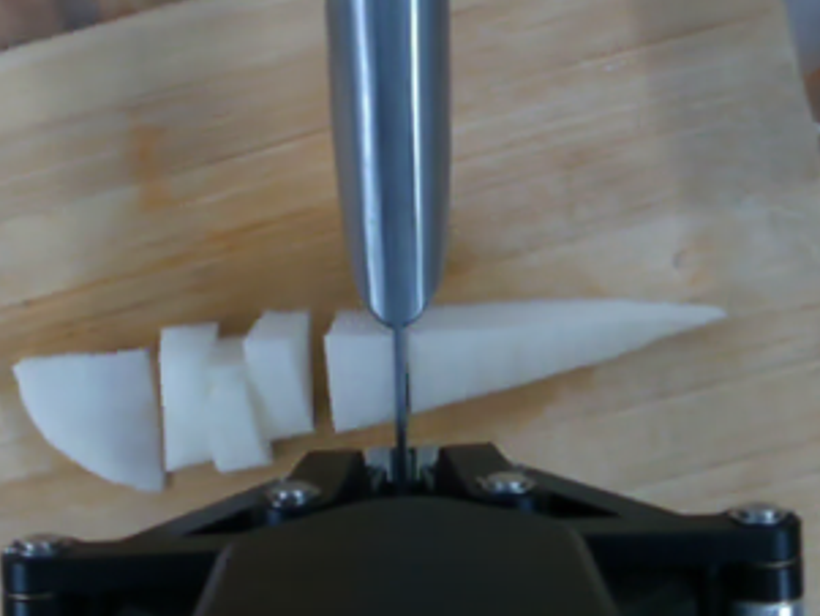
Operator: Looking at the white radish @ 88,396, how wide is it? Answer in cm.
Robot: 2.8
